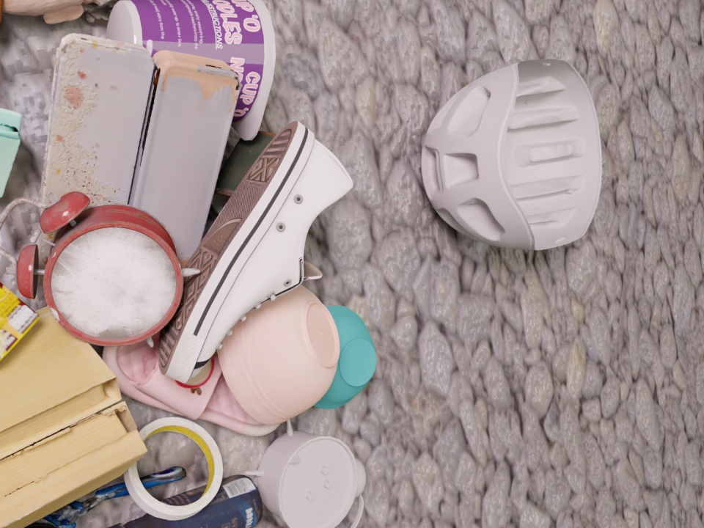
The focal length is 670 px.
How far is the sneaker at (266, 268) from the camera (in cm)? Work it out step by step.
Edge pixels: (327, 147), (172, 379)
Actual size across the view ≈ 24.6 cm
Apparent size = √((327 − 172)² + (379 − 147)²) = 279 px
Depth = focal length × actual size ÷ apparent size = 670 × 24.6 ÷ 279 = 59.1 cm
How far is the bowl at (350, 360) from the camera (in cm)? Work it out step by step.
Edge pixels: (344, 306), (330, 409)
Actual size across the view ≈ 11.9 cm
Apparent size = √((344 − 330)² + (409 − 306)²) = 104 px
Depth = focal length × actual size ÷ apparent size = 670 × 11.9 ÷ 104 = 76.7 cm
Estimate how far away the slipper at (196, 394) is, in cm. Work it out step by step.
Edge pixels: (117, 378), (277, 425)
Actual size across the view ≈ 16.6 cm
Apparent size = √((277 − 117)² + (425 − 378)²) = 167 px
Depth = focal length × actual size ÷ apparent size = 670 × 16.6 ÷ 167 = 66.6 cm
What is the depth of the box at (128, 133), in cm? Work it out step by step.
Edge pixels: (223, 63), (178, 257)
Actual size across the view ≈ 17.1 cm
Apparent size = √((223 − 178)² + (257 − 63)²) = 199 px
Depth = focal length × actual size ÷ apparent size = 670 × 17.1 ÷ 199 = 57.6 cm
